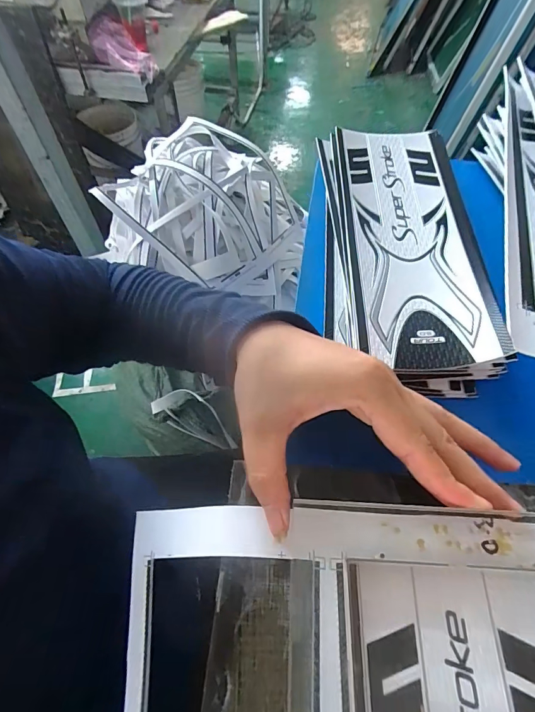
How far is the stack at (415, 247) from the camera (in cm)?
31.9
